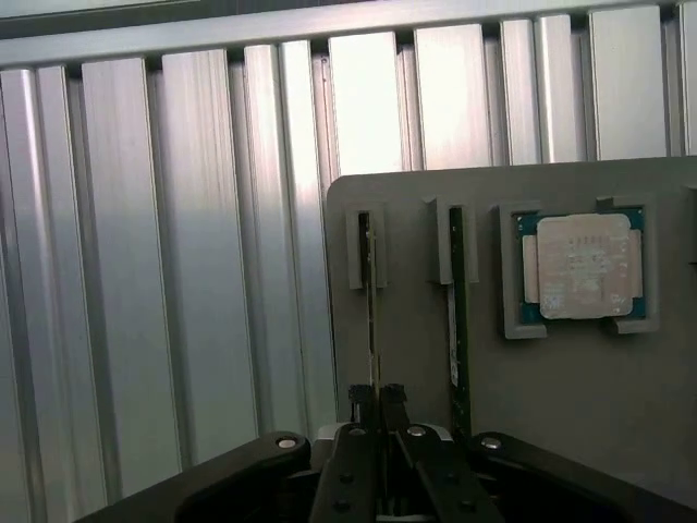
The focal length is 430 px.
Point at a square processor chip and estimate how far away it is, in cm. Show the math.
Pixel: (588, 268)
Edges: (583, 213), (588, 318)
Size in pixels = √((588 − 583)² + (318 − 213)²) = 105 px
Physical size ≈ 4.3 cm
Depth = focal length × physical size / size in pixels = 430 × 4.3 / 105 = 17.6 cm
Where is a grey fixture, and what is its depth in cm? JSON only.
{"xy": [414, 327], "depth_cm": 19.1}
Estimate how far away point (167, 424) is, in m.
0.21
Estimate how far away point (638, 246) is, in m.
0.17
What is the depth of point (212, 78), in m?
0.20
